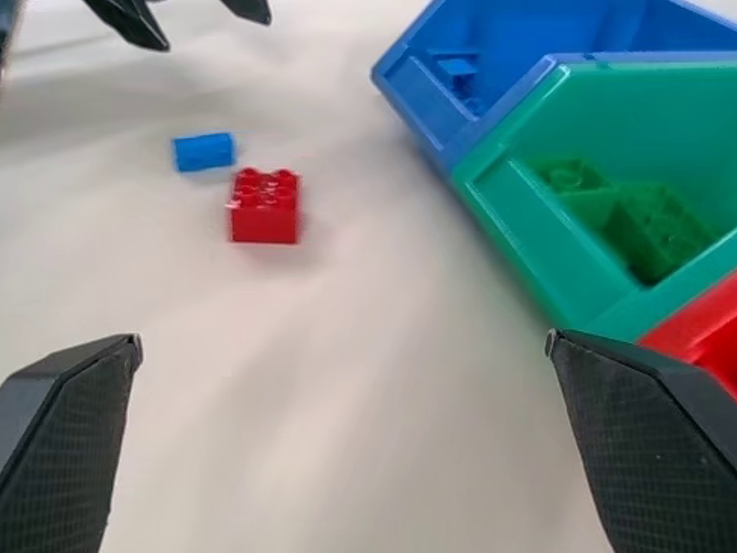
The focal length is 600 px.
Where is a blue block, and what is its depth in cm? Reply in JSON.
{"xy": [208, 151], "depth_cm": 31.1}
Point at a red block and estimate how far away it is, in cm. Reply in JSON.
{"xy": [265, 201], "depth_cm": 26.7}
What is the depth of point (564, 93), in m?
0.247
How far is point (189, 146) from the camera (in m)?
0.307
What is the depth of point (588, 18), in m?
0.362
